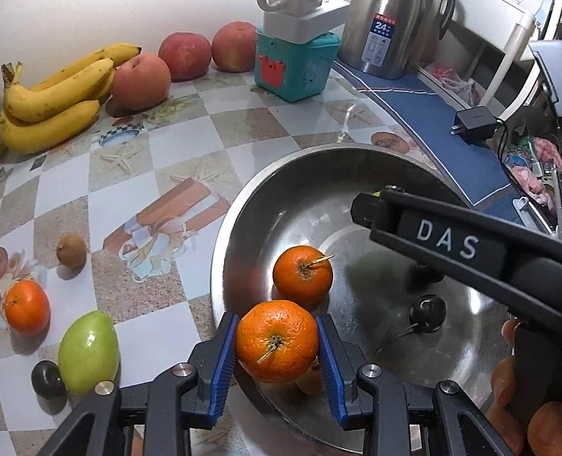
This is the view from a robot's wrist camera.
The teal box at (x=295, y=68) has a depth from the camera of 253 mm.
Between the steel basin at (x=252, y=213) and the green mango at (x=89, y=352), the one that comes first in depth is the green mango.
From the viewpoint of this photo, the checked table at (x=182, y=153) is 226 mm away.
